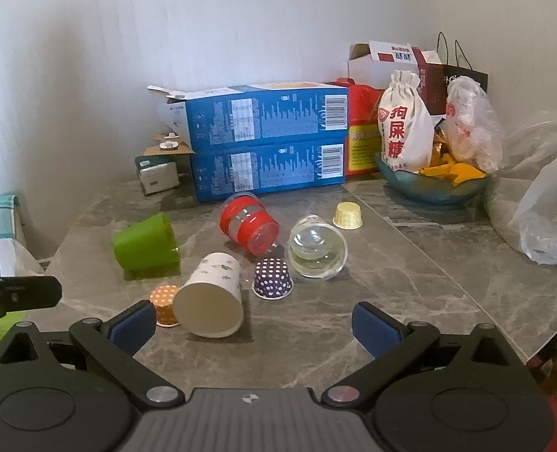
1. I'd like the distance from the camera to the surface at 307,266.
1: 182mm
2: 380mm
2
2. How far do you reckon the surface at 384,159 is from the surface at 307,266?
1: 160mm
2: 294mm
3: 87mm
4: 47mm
2
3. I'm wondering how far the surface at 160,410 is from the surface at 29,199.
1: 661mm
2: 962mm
2
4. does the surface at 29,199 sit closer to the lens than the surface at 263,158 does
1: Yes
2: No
2
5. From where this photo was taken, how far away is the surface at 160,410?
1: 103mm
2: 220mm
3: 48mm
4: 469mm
3
